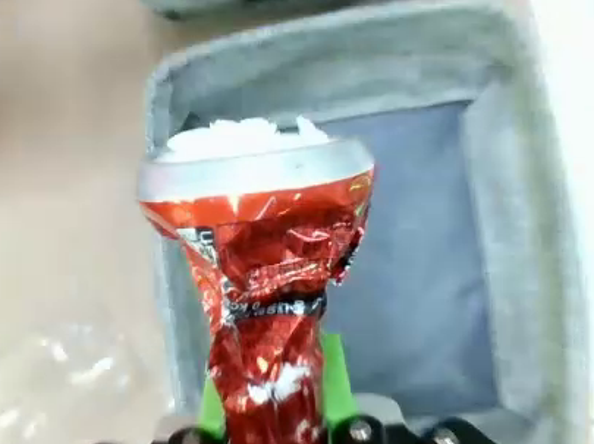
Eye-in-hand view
> Would you say the crushed red can @ x=264, y=302 is behind the spot at x=396, y=185, depth-wise, from the camera's view? (yes/no)
No
> Let me know how far beyond the spot at x=387, y=375 the spot at x=13, y=160 sits along the viewing direction. Measure in inches.
The range offset of the spot at x=13, y=160 beyond the spot at x=387, y=375 is 2.3 inches.
> How long would a straight line from the crushed red can @ x=264, y=302 to the spot at x=349, y=167 be? Measure in inches.
The direct distance between the crushed red can @ x=264, y=302 and the spot at x=349, y=167 works out to 1.3 inches.
> is the spot at x=349, y=167 further away than 6 inches from cam
(yes/no)
No
